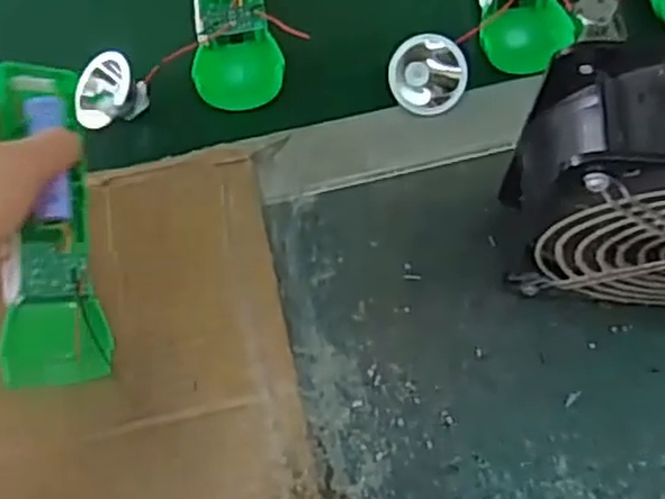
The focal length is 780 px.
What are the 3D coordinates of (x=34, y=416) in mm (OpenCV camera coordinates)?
(-138, 75, 369)

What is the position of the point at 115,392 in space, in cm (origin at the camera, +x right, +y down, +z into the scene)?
(-10.2, 6.5, 37.3)

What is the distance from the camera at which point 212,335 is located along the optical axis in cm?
38.8

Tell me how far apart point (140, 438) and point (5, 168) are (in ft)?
0.451

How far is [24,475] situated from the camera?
1.197 ft

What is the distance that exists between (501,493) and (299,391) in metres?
0.102

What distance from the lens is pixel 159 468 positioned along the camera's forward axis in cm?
36.8

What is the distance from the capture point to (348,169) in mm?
428

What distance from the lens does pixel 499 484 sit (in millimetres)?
375

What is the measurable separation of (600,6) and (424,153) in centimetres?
13.1

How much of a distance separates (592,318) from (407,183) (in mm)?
114

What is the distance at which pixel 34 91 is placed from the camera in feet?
1.282

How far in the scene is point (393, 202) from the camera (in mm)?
421

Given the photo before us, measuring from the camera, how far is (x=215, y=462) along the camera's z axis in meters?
0.370

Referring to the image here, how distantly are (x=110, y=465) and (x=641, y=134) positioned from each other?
0.268 metres

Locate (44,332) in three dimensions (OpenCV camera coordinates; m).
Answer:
(-0.133, 0.037, 0.364)

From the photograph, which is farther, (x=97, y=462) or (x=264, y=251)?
(x=264, y=251)

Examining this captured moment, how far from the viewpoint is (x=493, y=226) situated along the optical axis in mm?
416

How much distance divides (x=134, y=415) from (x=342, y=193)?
15.3 cm
